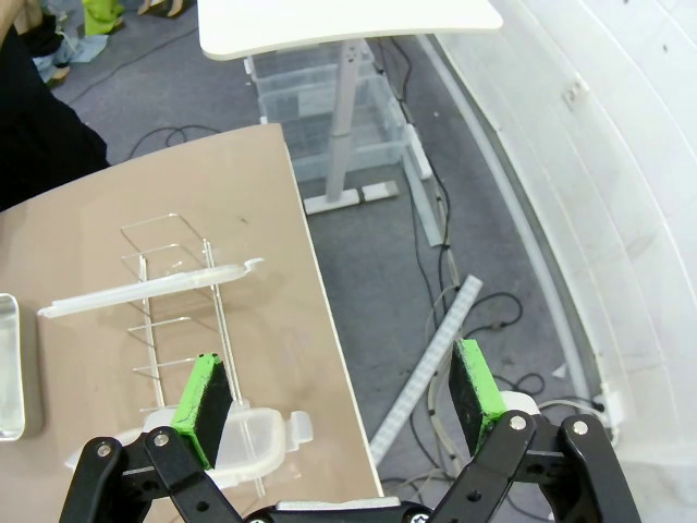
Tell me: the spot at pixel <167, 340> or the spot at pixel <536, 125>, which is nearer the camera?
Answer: spot at pixel <167, 340>
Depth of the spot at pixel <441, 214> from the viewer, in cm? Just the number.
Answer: 148.9
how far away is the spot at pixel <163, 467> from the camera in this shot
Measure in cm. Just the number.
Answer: 8.1
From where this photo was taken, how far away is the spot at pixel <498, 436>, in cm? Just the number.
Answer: 8.9
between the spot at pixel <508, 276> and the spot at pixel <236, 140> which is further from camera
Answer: spot at pixel <508, 276>
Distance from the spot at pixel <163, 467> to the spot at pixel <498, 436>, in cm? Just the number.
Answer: 8.3
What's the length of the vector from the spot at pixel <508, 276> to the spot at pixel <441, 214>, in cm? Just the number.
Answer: 35.1
